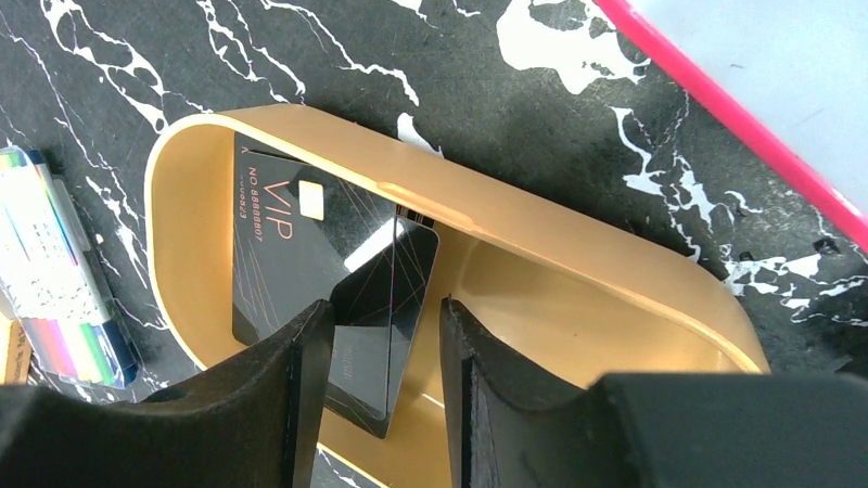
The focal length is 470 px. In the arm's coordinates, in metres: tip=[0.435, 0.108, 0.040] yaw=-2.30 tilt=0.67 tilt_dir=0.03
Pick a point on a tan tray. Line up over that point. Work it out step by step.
Tan tray: at (540, 249)
Spot straight below the gripper: (384, 309)
Error right in the picture ≈ 0.049 m
Error up in the picture ≈ 0.037 m
Picture right, in the arm's axes = (cos(yaw), sin(yaw)) = (cos(-2.30), sin(-2.30)) = (-0.666, -0.746)
Picture up, in the arm's axes = (-sin(yaw), cos(yaw)) = (0.746, -0.666)
Move = error right × picture right + error up × picture up = 0.049 × (-0.666, -0.746) + 0.037 × (0.746, -0.666) = (-0.005, -0.061) m
Target = tip + move = (0.435, 0.108) + (-0.005, -0.061) = (0.430, 0.047) m
Length of the move = √((-0.005)² + (-0.061)²) = 0.061 m
Already lined up (within 0.02 m)? 0.061 ≥ 0.02, so no
